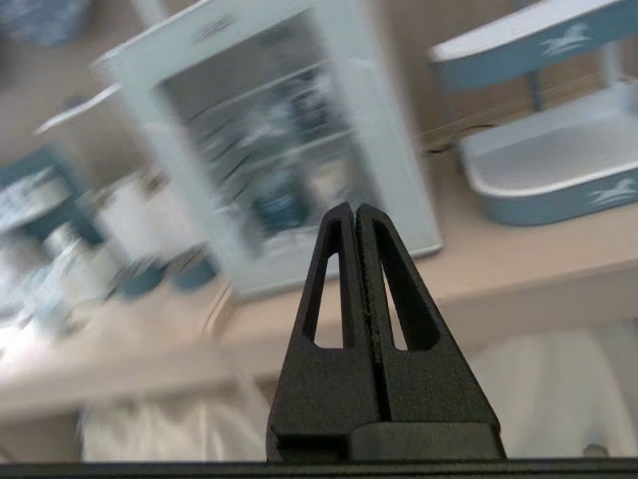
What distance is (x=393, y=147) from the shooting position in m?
0.627

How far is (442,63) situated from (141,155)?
70.2cm

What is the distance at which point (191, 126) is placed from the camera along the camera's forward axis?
0.685m

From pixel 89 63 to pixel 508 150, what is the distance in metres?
1.200

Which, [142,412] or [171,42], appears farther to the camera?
[142,412]

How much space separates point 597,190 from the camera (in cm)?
61.6

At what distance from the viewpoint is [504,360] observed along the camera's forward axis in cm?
77.8

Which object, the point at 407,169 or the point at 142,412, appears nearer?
the point at 407,169

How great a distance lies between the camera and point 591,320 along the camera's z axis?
1.948ft

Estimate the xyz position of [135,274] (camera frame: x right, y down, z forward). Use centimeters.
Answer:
(-45.6, 8.6, 106.4)

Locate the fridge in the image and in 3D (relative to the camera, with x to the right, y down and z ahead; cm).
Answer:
(264, 153), at (-9.4, -14.7, 73.5)

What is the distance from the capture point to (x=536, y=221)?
0.661 metres

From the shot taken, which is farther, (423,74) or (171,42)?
(423,74)

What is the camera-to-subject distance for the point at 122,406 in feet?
3.999

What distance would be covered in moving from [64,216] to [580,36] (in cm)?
127.5

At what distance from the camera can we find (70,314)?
1.145m

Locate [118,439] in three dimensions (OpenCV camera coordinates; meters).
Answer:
(-0.564, 0.560, 1.196)

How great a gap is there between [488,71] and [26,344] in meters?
1.204
